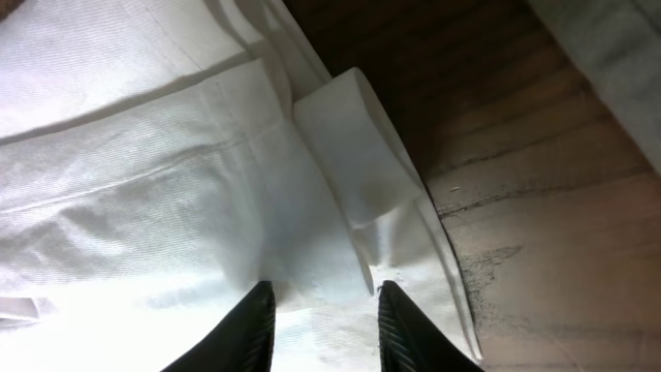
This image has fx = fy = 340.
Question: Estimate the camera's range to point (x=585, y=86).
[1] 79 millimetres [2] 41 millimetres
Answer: [1] 79 millimetres

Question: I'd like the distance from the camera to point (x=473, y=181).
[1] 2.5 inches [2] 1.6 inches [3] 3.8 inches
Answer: [3] 3.8 inches

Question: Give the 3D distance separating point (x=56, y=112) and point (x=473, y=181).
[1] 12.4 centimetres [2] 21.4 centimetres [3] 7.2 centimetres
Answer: [1] 12.4 centimetres

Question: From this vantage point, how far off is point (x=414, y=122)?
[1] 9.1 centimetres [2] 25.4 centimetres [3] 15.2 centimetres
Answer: [1] 9.1 centimetres

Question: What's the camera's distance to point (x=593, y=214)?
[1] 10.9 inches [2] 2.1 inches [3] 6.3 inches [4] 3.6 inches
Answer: [4] 3.6 inches

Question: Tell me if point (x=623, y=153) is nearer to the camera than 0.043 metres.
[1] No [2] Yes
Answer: [1] No

